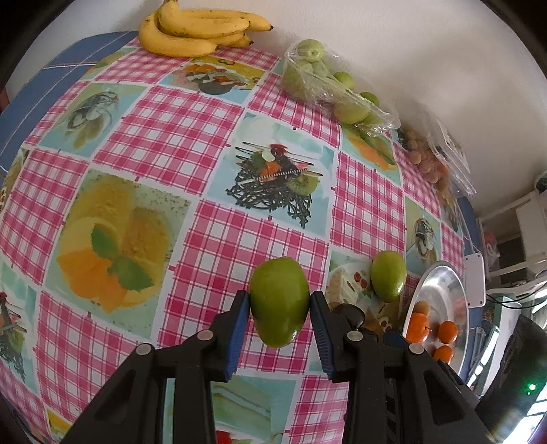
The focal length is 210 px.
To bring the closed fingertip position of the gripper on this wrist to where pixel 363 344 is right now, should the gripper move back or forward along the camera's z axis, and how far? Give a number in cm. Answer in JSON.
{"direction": "back", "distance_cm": 6.3}

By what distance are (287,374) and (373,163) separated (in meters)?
0.27

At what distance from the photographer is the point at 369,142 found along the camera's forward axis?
0.901 feet

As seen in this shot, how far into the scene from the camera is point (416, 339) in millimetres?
178

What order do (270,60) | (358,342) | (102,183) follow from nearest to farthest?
(358,342) → (102,183) → (270,60)

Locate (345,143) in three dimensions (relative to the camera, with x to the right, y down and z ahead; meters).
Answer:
(0.090, -0.128, 0.246)

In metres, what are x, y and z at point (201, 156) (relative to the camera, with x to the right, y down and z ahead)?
(-0.069, -0.076, 0.172)

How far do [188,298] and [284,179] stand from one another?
0.452 ft

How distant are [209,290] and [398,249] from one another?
225 millimetres

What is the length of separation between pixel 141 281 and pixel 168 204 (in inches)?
2.55

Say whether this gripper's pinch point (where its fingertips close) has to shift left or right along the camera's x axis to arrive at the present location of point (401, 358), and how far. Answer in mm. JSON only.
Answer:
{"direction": "right", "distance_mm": 50}

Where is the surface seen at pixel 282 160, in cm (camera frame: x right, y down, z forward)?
(0.6, -8.2, 20.3)

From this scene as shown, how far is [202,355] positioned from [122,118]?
0.24 metres

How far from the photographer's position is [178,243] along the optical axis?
14.8 centimetres

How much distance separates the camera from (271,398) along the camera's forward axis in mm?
139

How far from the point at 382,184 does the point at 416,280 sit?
0.461ft

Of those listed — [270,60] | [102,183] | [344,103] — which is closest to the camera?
[102,183]

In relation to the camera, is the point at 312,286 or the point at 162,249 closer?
the point at 162,249

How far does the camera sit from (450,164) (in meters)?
0.25

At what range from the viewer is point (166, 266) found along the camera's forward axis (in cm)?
14.1

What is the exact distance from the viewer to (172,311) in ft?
0.44

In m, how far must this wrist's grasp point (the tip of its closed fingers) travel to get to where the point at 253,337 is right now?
0.05

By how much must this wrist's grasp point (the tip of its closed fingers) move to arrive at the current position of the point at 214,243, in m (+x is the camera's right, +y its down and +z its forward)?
(-0.048, -0.033, 0.029)

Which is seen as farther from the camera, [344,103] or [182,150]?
[344,103]

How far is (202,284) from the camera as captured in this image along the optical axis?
0.15 m

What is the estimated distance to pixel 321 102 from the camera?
232 mm
